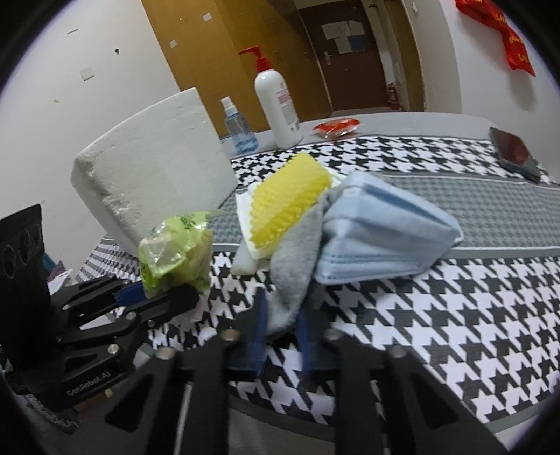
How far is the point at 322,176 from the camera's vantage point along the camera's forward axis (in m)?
0.124

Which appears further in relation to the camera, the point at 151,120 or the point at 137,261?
the point at 137,261

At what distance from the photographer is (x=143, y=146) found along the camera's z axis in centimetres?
17.3

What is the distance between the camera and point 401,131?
285 millimetres

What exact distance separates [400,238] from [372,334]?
5.9 centimetres

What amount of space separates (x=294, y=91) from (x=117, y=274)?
2.208m

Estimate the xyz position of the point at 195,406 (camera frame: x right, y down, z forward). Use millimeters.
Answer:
(-24, 48, 43)

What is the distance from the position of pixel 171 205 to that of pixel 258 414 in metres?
0.214

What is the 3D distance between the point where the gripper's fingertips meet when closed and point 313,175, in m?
0.079

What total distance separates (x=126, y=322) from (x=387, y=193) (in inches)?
6.05

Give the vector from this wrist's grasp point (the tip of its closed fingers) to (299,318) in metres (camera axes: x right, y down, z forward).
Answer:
(0.008, 0.002, -0.032)

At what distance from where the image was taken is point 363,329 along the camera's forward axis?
4.48 inches

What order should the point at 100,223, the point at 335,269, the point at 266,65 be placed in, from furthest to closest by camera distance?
1. the point at 266,65
2. the point at 100,223
3. the point at 335,269

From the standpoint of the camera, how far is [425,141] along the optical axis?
243 millimetres

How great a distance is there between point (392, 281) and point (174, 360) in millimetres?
133

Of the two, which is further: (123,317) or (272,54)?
(272,54)

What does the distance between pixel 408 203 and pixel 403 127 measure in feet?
1.028

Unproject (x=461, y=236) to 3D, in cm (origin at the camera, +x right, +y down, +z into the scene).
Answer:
(14.5, -0.1, 12.7)

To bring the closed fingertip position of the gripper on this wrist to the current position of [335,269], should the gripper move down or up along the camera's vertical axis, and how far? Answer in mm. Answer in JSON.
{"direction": "up", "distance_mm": 23}

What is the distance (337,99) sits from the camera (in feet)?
10.076

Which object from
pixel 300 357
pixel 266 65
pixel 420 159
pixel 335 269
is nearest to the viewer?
pixel 335 269

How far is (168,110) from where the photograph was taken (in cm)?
18.6

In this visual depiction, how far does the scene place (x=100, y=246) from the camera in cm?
39.7

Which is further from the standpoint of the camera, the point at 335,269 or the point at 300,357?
the point at 300,357

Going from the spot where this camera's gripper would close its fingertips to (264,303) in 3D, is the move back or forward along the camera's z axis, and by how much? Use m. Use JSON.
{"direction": "back", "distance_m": 0.026}

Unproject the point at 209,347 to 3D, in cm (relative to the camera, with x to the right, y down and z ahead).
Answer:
(-2.7, 4.1, 7.0)

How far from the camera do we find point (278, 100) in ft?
0.980
